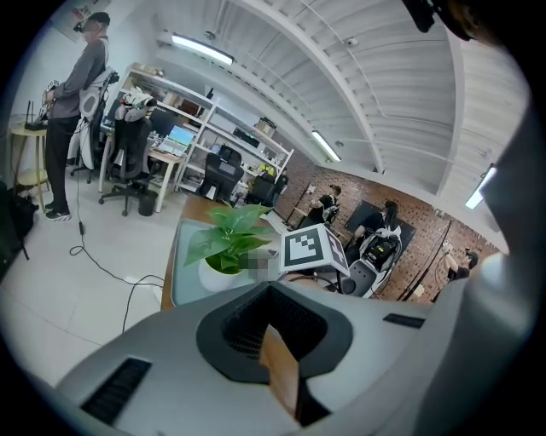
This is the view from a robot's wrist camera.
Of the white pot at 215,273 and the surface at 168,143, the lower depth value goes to the white pot at 215,273.
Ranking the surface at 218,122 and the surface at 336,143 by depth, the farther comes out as the surface at 218,122.
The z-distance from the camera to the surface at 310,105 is 2.18 m.
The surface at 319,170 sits 4.33 m from the camera.
